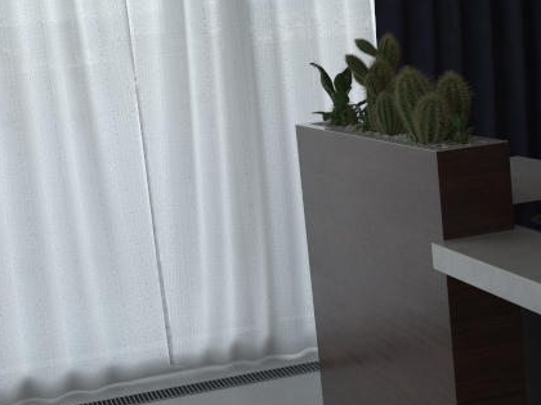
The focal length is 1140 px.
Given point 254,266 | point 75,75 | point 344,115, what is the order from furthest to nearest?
point 254,266, point 75,75, point 344,115

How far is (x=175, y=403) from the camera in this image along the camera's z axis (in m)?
3.99

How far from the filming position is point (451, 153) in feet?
8.42

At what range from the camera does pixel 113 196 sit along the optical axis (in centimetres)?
416

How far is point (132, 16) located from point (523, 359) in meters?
2.04

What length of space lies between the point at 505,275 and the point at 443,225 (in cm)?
35

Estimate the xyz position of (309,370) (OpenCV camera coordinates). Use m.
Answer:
(0.14, 0.63, 4.24)

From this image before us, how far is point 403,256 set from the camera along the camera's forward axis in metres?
2.83

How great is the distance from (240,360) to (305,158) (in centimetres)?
122

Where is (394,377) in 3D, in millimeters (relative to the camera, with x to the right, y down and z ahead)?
(326, 462, 3013)

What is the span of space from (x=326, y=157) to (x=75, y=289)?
129 centimetres

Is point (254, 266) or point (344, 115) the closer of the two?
point (344, 115)

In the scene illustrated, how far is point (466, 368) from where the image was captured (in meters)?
2.65

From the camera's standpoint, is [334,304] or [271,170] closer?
[334,304]

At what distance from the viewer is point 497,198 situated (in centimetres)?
261

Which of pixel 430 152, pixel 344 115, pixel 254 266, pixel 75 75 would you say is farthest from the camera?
pixel 254 266

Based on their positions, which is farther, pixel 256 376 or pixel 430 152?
pixel 256 376

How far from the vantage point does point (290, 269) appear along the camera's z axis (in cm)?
434

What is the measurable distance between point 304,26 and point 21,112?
1.09m

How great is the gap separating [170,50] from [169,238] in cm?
70

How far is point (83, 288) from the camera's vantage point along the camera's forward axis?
413cm

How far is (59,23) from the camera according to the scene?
4.02m

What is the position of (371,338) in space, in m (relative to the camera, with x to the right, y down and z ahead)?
(0.28, 0.38, 3.15)
